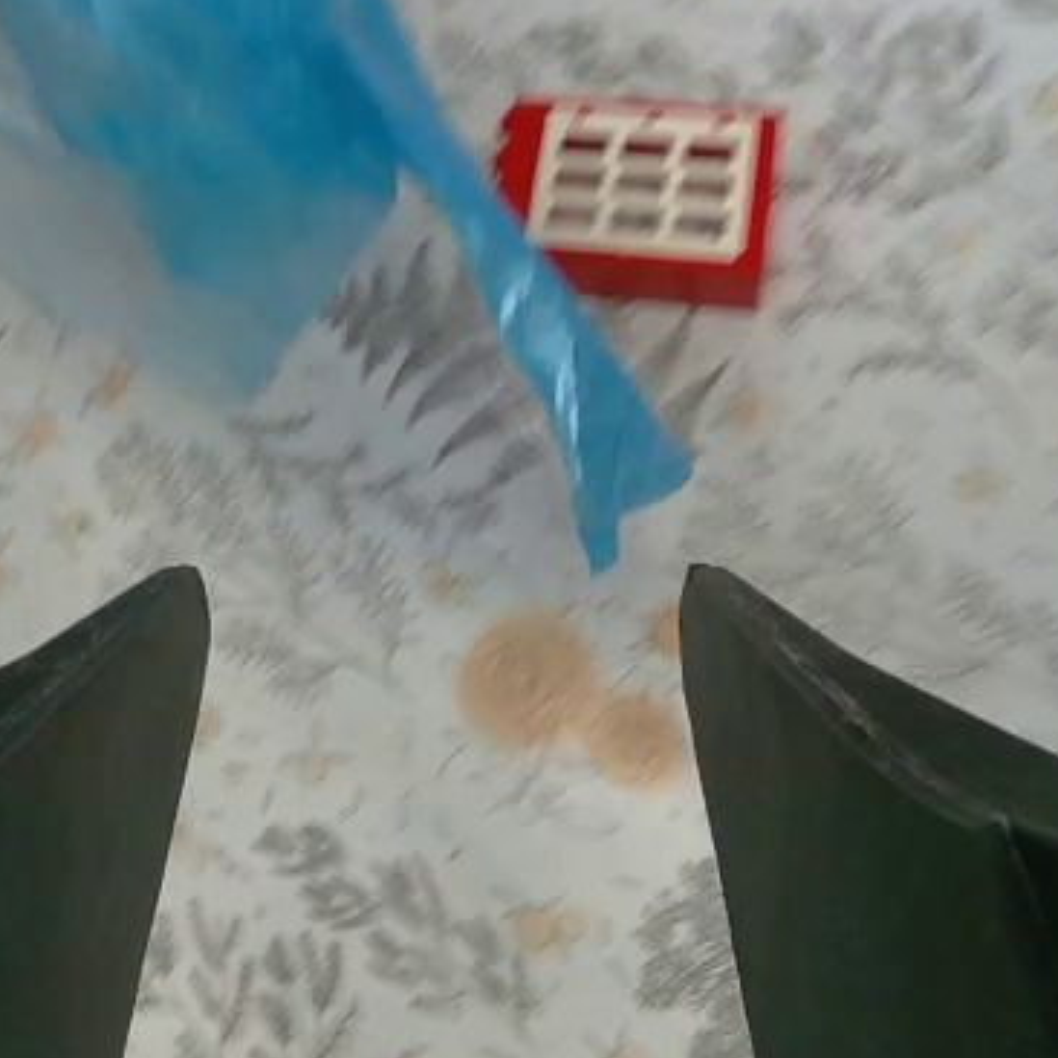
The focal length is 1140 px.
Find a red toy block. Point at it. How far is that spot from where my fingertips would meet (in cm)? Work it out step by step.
Where the fingertips would meet: pixel (441, 592), depth ≈ 14.9 cm
Red toy block: pixel (640, 195), depth ≈ 39.3 cm
Forward = object depth − fingertip depth = 39.3 − 14.9 = 24.4 cm
Right of the fingertips ≈ 6.6 cm
Down from the fingertips ≈ -10.6 cm
Straight-line distance = √(forward² + right² + down²) = √(24.4² + 6.6² + (-10.6)²) = 27.4 cm
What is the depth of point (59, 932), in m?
0.095
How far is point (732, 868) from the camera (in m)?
0.124
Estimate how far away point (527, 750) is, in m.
0.376
